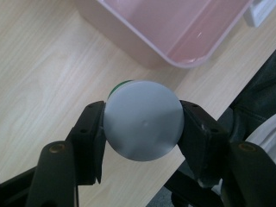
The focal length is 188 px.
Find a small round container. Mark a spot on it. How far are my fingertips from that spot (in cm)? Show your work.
Where the fingertips would meet: at (139, 116), depth ~ 11.4 cm
Small round container: at (143, 120), depth ~ 9.0 cm
Forward = object depth - fingertip depth = 9.0 - 11.4 = -2.4 cm
Right of the fingertips ~ 0.0 cm
Down from the fingertips ~ 0.1 cm
Straight-line distance = sqrt(forward**2 + right**2 + down**2) = sqrt((-2.4)**2 + 0.0**2 + 0.1**2) = 2.4 cm
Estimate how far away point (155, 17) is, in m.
0.265
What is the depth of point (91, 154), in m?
0.074
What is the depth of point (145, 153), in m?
0.092
